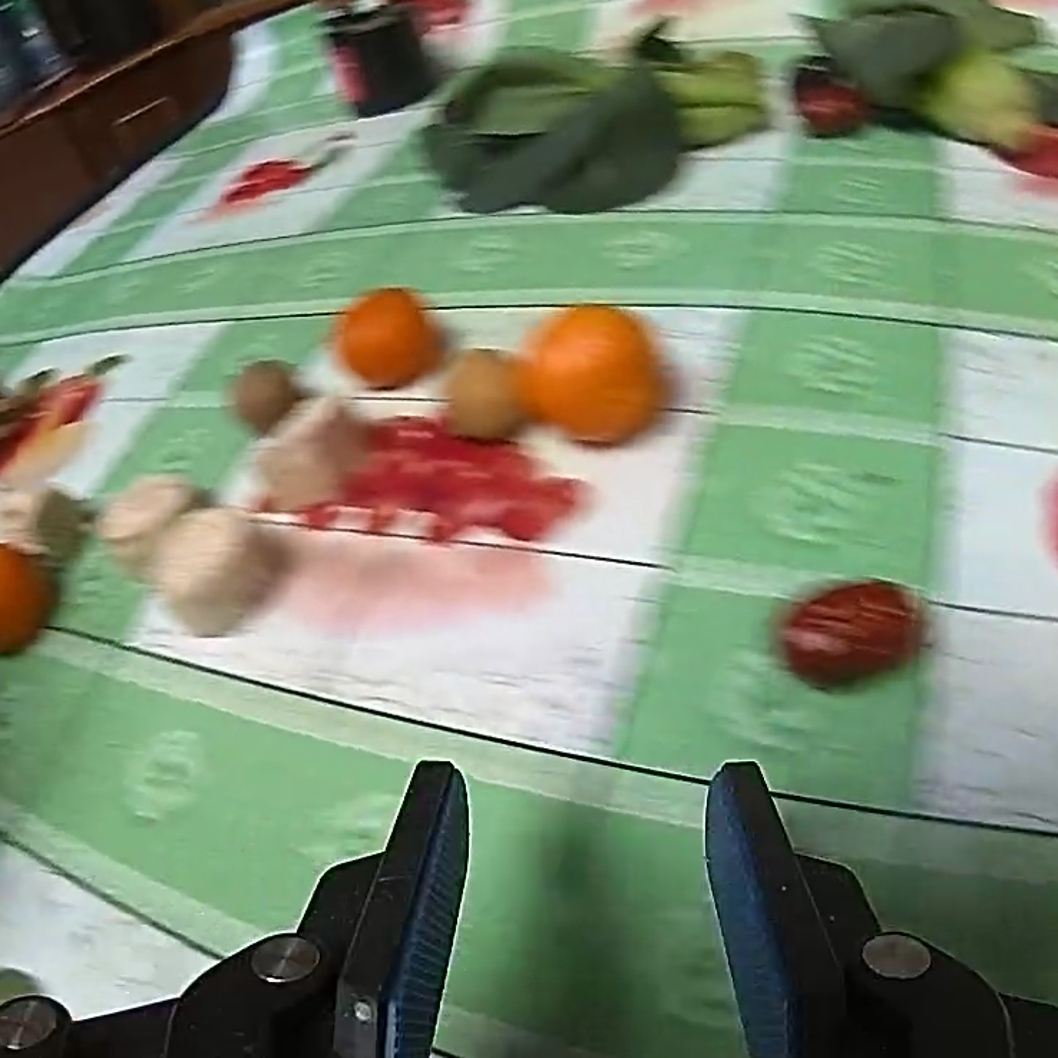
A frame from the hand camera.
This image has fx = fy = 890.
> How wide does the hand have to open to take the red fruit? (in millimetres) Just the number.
19
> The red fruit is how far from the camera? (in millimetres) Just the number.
152
